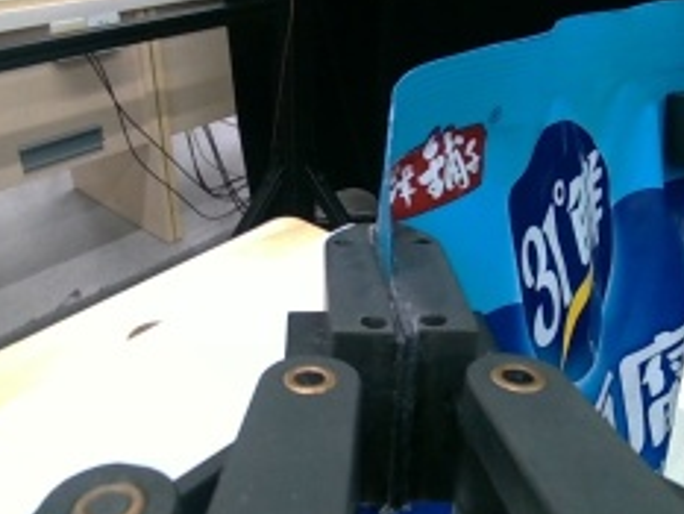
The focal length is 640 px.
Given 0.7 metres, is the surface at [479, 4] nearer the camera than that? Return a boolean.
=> false
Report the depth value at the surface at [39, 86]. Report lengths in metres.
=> I'd estimate 1.383 metres.
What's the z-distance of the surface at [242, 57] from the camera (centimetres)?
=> It's about 145.1 centimetres away.
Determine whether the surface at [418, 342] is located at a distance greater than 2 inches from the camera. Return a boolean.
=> true
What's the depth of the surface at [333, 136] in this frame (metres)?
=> The depth is 1.649 metres.
